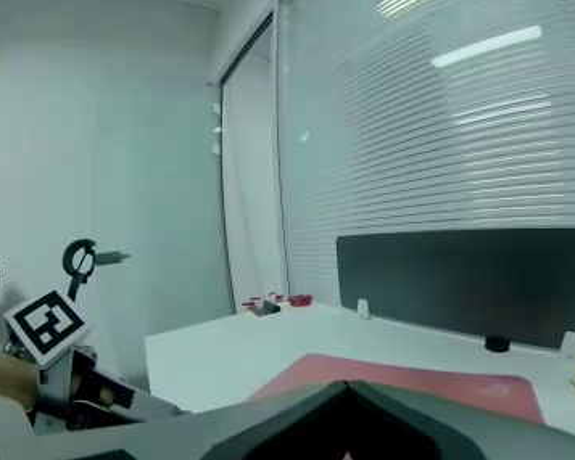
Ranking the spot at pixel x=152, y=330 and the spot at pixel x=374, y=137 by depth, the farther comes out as the spot at pixel x=152, y=330.
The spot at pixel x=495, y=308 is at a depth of 14.3 inches.
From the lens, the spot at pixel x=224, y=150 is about 78.9 inches away.
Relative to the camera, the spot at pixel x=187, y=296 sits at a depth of 71.6 inches.
